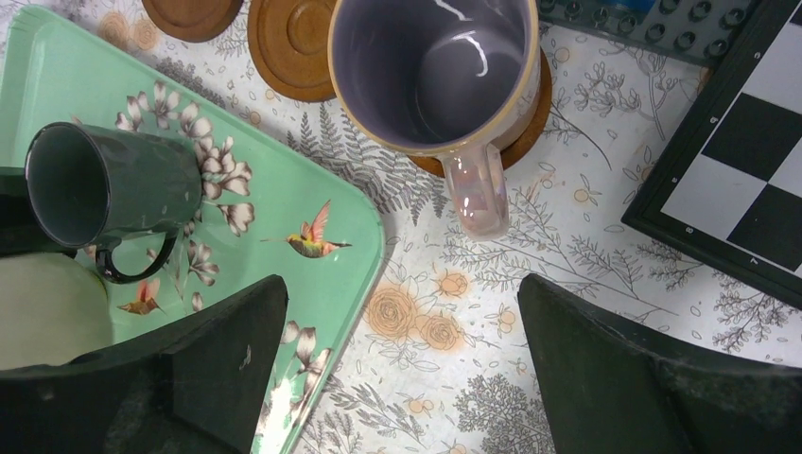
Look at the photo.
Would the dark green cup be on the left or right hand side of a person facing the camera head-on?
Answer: right
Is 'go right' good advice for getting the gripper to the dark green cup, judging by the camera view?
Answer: no
